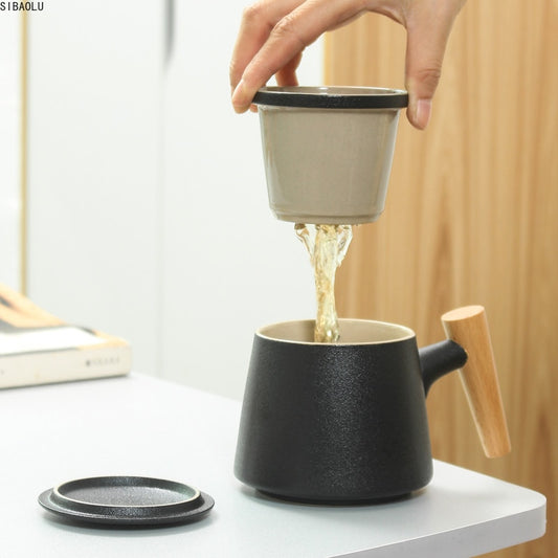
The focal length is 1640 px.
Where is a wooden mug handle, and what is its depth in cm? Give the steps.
Position in the image: (480, 377)
Edges: (463, 308), (499, 456)
Span in the image = √((499 - 463)² + (456 - 308)²) = 152 px
Actual span ≈ 7.9 cm
Distance = focal length · actual span / span in the image = 1640 · 7.9 / 152 = 85.2 cm
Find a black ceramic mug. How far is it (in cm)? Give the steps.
Position in the image: (339, 411)
Edges: (237, 449), (496, 384)
Span in the image = √((496 - 237)² + (449 - 384)²) = 267 px
Actual span ≈ 12.9 cm
Distance = focal length · actual span / span in the image = 1640 · 12.9 / 267 = 79.2 cm
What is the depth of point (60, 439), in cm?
91.3
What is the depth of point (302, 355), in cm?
78.5
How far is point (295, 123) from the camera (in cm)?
78.7
